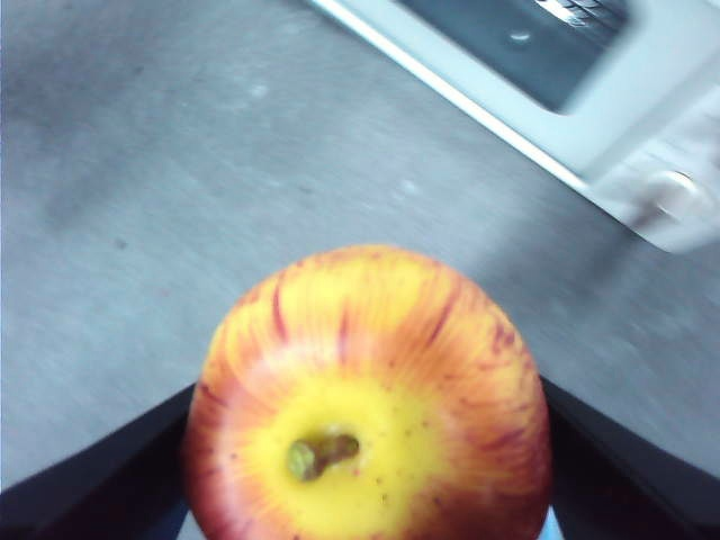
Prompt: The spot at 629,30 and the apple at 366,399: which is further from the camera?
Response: The spot at 629,30.

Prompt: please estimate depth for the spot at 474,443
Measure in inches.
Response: ~2.9 inches.

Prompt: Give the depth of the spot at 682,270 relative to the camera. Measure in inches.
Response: ~12.8 inches.

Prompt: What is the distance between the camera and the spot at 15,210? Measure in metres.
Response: ~0.328 metres.

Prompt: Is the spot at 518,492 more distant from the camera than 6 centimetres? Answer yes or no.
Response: Yes.

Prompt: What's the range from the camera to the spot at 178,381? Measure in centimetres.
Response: ~31.0 centimetres.

